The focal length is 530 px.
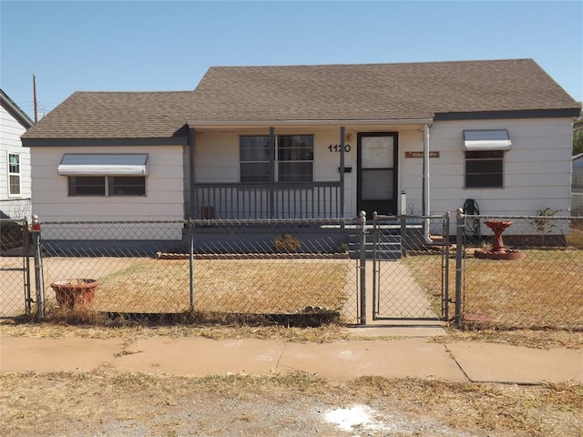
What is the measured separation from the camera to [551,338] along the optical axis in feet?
19.2

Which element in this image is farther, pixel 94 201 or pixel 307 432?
pixel 94 201

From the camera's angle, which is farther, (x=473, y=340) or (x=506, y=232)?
(x=506, y=232)

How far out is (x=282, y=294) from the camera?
822 centimetres

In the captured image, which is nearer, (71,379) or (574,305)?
(71,379)

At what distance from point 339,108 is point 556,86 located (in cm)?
608

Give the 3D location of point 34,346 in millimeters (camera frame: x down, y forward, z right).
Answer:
(1407, 5836, -2829)

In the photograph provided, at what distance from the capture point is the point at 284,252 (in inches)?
503

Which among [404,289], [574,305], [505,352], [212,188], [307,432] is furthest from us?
[212,188]

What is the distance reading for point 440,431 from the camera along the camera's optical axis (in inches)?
148

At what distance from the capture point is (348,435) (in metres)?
3.72

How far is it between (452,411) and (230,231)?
995 centimetres

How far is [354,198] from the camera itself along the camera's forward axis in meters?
14.3

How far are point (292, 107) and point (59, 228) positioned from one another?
694 centimetres

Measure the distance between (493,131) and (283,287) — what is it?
25.6 feet

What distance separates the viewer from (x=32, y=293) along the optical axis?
336 inches

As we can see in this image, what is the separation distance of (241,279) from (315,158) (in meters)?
5.61

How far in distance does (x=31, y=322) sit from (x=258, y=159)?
8728 millimetres

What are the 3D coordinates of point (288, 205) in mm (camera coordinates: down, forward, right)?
(-340, 13656, -82)

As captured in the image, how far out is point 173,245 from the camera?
45.0 ft

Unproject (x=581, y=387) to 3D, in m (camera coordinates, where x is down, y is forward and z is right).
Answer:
(1.43, 4.48, 2.45)

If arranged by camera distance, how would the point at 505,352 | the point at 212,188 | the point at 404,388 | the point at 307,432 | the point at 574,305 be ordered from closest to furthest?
the point at 307,432 < the point at 404,388 < the point at 505,352 < the point at 574,305 < the point at 212,188

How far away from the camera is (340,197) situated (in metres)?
13.4
